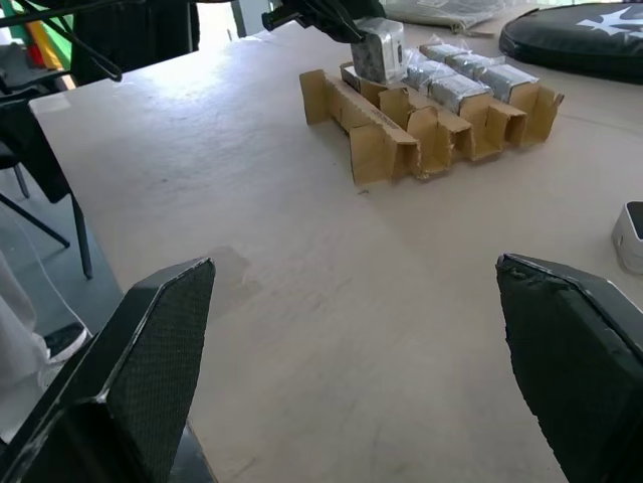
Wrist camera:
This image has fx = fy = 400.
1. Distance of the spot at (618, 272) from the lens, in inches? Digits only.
8
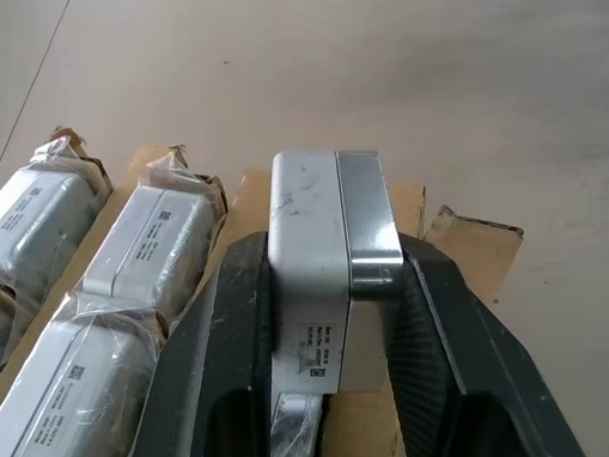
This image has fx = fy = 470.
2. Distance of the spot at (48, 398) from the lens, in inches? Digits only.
4
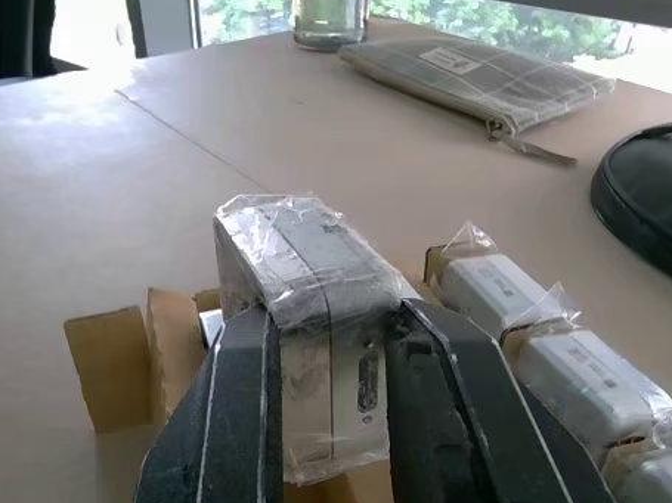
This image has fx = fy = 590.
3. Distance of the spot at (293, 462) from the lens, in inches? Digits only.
4
